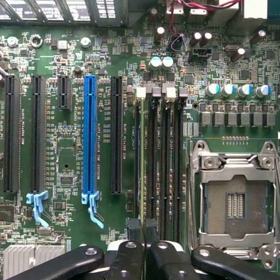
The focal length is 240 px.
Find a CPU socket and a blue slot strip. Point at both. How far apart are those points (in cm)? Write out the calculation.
CPU socket: pixel (237, 201), depth ≈ 19.2 cm
Blue slot strip: pixel (89, 134), depth ≈ 18.6 cm
Offset across the image ≈ 13.0 cm
Depth offset = 19.2 - 18.6 = 0.6 cm
Total distance = √(offset across the image² + depth offset²) = √(13.0² + 0.6²) = 13.0 cm
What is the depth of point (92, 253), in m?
0.09
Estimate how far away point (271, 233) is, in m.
0.19
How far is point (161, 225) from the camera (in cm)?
19.0
